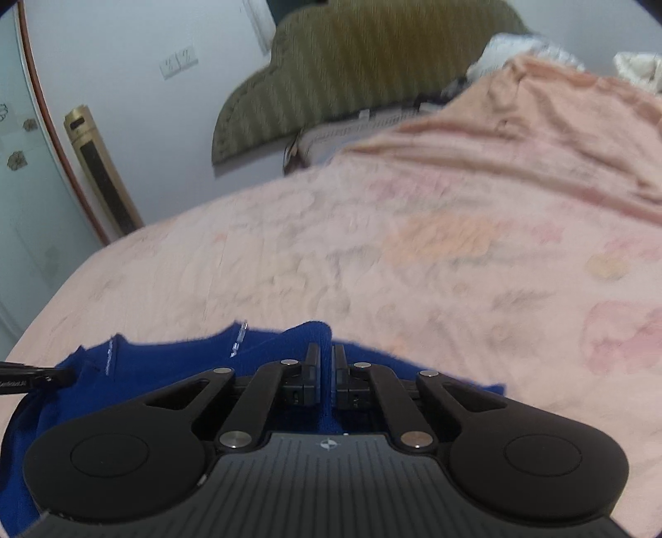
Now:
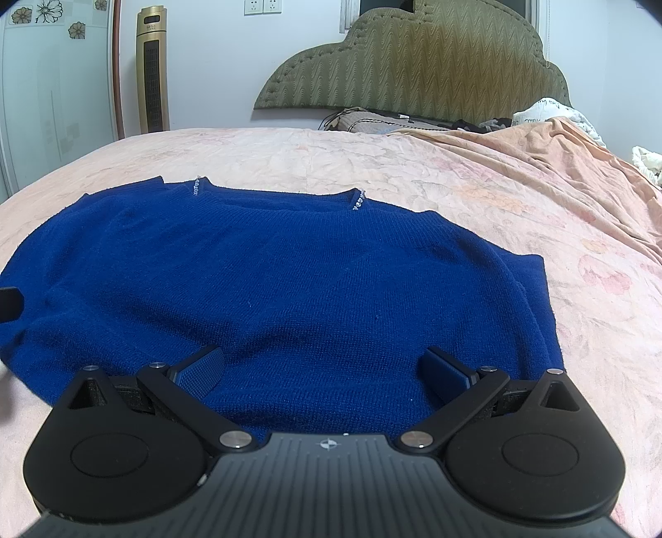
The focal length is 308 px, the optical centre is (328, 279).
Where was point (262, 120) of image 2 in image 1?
[227, 173]
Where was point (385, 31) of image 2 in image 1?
[307, 34]
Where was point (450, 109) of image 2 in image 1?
[409, 84]
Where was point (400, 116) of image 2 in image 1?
[360, 114]
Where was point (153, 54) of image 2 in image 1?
[93, 155]
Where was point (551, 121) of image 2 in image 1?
[509, 64]
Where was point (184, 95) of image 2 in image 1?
[143, 178]
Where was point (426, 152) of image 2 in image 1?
[367, 176]
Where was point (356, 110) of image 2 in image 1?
[312, 127]
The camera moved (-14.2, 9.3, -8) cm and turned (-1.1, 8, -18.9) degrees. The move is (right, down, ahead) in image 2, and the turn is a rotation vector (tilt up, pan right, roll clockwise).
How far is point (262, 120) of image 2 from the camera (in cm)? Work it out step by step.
Same point in image 1: (227, 173)
Lens distortion: too large to triangulate
Depth by eye ≈ 131.1 cm
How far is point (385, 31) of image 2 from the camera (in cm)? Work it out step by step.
Same point in image 1: (307, 34)
Lens distortion: too large to triangulate
Depth by eye ≈ 105.4 cm
